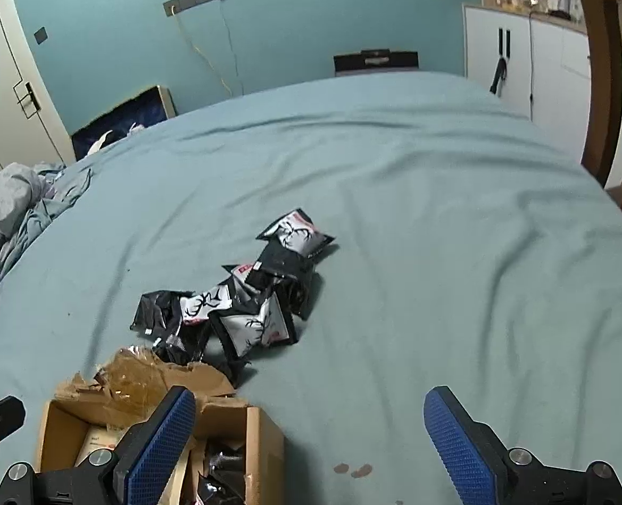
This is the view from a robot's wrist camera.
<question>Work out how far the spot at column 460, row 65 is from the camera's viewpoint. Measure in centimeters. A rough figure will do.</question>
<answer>147</answer>
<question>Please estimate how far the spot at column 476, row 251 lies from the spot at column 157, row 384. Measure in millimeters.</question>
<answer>297</answer>
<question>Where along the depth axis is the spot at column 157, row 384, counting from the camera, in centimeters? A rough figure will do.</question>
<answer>16</answer>
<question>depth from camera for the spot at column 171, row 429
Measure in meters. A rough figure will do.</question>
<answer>0.08</answer>
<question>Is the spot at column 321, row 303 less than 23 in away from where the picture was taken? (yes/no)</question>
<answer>Yes</answer>
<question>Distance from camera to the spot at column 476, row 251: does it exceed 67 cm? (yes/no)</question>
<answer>No</answer>
